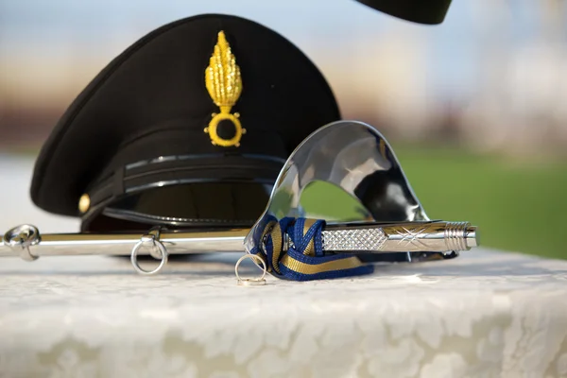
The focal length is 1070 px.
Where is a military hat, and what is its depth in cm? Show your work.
Location: (183, 128)
Opposite edges: (33, 198), (317, 68)
Span in the image = √((317 − 33)² + (198 − 68)²) = 312 px
True span ≈ 26.9 cm
Depth = focal length × true span / span in the image = 1070 × 26.9 / 312 = 92.3 cm
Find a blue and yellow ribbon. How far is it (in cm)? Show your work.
Location: (303, 252)
Opposite edges: (262, 238), (371, 272)
Span in the image = √((371 − 262)² + (272 − 238)²) = 114 px
True span ≈ 7.8 cm
Depth = focal length × true span / span in the image = 1070 × 7.8 / 114 = 73.2 cm
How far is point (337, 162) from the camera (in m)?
0.803
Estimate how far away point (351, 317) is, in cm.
64.5
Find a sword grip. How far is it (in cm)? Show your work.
Location: (400, 236)
Opposite edges: (324, 238), (477, 236)
Span in the image = √((477 − 324)² + (238 − 236)²) = 153 px
True span ≈ 10.2 cm
Depth = focal length × true span / span in the image = 1070 × 10.2 / 153 = 71.3 cm
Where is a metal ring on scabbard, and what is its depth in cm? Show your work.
Location: (154, 243)
Opposite edges: (143, 273), (158, 229)
Span in the image = √((158 − 143)² + (273 − 229)²) = 46 px
True span ≈ 3.4 cm
Depth = focal length × true span / span in the image = 1070 × 3.4 / 46 = 79.1 cm
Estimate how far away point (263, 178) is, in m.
0.892
